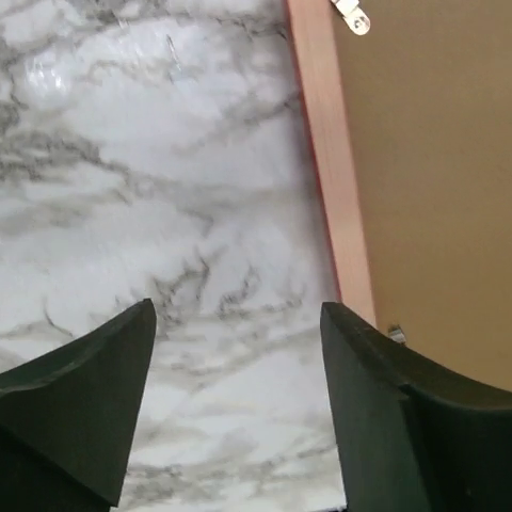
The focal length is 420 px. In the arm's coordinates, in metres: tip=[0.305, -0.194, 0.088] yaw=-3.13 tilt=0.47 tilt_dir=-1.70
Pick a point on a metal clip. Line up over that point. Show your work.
Metal clip: at (356, 18)
Where the gripper would land: (236, 239)
Offset right in the image ~ 0.050 m
Offset up in the image ~ 0.099 m
Image right, in the arm's axes = (cos(yaw), sin(yaw)) = (cos(-3.13), sin(-3.13)) = (-1.000, -0.012)
Image up, in the arm's axes = (-sin(yaw), cos(yaw)) = (0.012, -1.000)
Move = offset right * image right + offset up * image up = 0.050 * (-1.000, -0.012) + 0.099 * (0.012, -1.000) = (-0.049, -0.100) m
New position = tip + move = (0.305, -0.194) + (-0.049, -0.100) = (0.256, -0.294) m
Distance to move = sqrt((-0.049)**2 + (-0.100)**2) = 0.111 m
Lined up already (within 0.02 m)? 0.111 >= 0.02, so no
